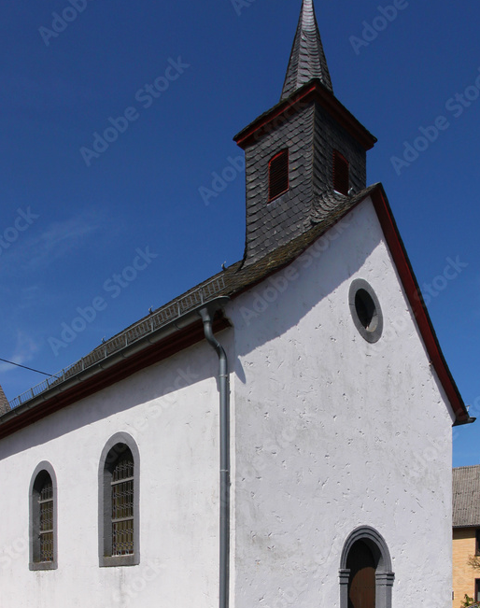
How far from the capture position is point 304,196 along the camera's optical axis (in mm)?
12184

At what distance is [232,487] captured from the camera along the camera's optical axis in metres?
8.56

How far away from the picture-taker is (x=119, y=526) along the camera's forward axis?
10.7 metres

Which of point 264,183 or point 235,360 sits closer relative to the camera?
point 235,360

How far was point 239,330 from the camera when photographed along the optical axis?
910 cm

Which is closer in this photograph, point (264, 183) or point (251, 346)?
point (251, 346)

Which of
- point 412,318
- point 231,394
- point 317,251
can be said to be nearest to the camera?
point 231,394

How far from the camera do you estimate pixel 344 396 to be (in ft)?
34.7

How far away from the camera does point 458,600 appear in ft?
96.1

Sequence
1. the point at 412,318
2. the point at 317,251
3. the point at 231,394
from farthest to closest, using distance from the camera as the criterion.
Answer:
1. the point at 412,318
2. the point at 317,251
3. the point at 231,394

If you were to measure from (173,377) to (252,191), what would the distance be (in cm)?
504

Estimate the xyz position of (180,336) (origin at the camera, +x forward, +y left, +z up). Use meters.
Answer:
(9.38, 0.81, -0.44)

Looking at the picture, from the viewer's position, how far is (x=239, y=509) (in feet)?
27.9

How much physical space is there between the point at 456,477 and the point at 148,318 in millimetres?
24153

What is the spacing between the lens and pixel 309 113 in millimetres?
12644

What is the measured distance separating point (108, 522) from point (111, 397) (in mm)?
1945

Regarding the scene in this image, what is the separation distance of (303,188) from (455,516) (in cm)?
2312

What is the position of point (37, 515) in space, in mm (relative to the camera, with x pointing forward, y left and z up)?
(13337, 3913, -4082)

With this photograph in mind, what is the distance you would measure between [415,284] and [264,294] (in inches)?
170

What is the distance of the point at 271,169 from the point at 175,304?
11.0 feet

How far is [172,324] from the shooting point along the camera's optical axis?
9.15 meters

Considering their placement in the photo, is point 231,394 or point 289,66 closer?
point 231,394

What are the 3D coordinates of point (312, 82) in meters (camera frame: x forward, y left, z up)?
(12.47, -1.31, 4.01)
